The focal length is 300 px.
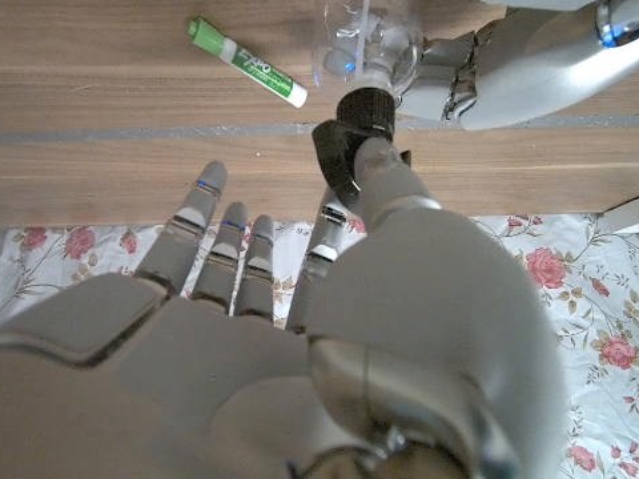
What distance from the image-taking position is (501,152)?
1.520ft

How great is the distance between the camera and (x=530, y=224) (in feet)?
2.250

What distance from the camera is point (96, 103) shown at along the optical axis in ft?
0.962

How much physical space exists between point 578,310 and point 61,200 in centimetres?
97.2

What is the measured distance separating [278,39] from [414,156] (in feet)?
0.838

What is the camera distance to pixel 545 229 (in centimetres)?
68.8

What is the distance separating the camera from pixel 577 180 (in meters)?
0.566

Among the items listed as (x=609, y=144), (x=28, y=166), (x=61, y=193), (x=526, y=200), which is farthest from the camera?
(x=526, y=200)

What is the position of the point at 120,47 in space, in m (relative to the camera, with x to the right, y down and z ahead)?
(-0.177, -0.158, 0.247)

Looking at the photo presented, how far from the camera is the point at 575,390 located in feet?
1.959

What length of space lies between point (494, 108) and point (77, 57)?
13.80 inches

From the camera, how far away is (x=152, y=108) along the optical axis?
30.9cm

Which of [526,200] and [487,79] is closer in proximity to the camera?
[487,79]

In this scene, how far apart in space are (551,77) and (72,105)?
0.418 meters

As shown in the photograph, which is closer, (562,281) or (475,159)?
(475,159)

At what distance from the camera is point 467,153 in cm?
45.6

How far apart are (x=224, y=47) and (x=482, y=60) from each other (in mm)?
199

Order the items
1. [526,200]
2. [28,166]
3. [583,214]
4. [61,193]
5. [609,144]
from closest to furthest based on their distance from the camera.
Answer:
1. [28,166]
2. [61,193]
3. [609,144]
4. [526,200]
5. [583,214]

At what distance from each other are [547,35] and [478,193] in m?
0.404

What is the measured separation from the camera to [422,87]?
242 mm

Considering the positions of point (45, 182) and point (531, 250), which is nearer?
point (45, 182)

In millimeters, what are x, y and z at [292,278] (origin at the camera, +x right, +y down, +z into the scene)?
(-58, 73, 584)

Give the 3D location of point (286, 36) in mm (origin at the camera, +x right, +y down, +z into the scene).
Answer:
(-31, -165, 264)
